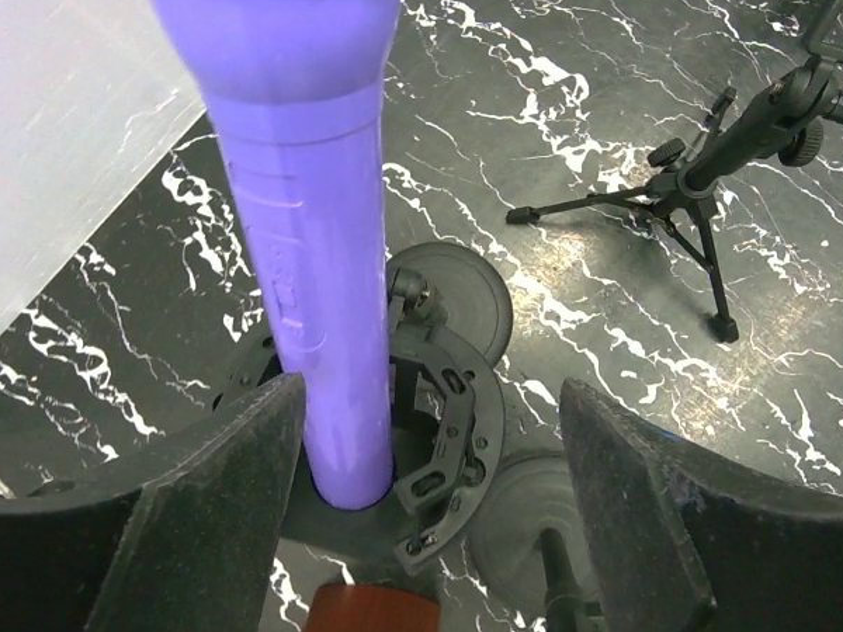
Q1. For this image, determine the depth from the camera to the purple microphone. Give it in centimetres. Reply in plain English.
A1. Roughly 9.2 centimetres from the viewpoint.

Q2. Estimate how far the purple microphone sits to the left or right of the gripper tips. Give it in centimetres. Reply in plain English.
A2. About 2.4 centimetres to the left, I think.

